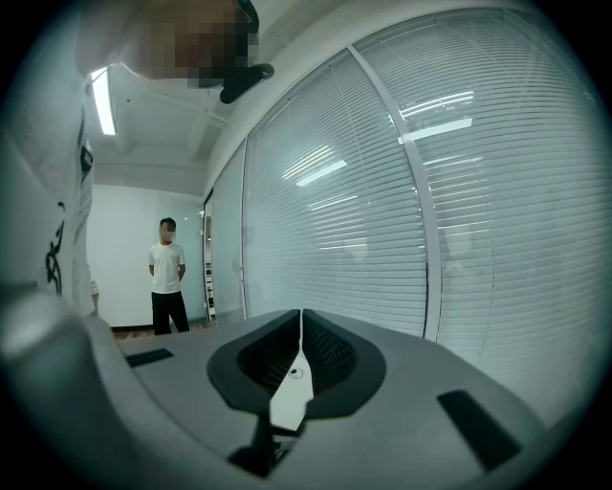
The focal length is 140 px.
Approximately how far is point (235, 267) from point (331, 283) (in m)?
0.923

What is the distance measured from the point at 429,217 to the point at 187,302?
11.535ft

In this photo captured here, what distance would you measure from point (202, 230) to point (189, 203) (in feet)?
2.072

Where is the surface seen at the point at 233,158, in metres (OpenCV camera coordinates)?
(-0.801, -0.934, 1.353)

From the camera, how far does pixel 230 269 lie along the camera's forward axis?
1.225m

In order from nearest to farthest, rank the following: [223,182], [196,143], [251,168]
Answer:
[251,168] < [223,182] < [196,143]

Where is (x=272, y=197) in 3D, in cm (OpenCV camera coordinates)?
(-20.2, -26.7, 80.6)

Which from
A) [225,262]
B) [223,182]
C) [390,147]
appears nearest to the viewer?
[390,147]

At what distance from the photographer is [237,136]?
1329 millimetres

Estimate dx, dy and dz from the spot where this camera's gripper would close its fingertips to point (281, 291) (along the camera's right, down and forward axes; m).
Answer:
(-0.125, 0.197, 0.620)

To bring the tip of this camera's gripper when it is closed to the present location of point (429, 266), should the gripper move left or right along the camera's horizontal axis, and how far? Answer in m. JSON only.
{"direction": "right", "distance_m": 0.302}

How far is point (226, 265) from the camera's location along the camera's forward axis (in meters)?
1.321

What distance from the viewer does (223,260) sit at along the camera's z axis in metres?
1.395

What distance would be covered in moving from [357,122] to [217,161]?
91.89 inches

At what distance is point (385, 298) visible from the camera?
0.388 metres

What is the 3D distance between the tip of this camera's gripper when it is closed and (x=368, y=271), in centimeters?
38.3

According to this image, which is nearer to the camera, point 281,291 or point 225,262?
point 281,291

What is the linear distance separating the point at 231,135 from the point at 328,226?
1.974 m

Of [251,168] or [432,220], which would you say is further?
[251,168]

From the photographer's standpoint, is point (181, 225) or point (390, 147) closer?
point (390, 147)

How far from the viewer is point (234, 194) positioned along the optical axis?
1.216 m

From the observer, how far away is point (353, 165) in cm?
46.9

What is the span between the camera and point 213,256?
5.576 ft

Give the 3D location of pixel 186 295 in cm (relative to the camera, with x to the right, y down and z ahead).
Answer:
(-235.3, 101.5, 226.8)

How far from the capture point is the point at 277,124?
0.830 m

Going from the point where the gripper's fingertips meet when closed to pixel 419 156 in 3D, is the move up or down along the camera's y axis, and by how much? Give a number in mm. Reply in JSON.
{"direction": "up", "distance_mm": 285}

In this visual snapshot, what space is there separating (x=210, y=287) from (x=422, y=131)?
10.956ft
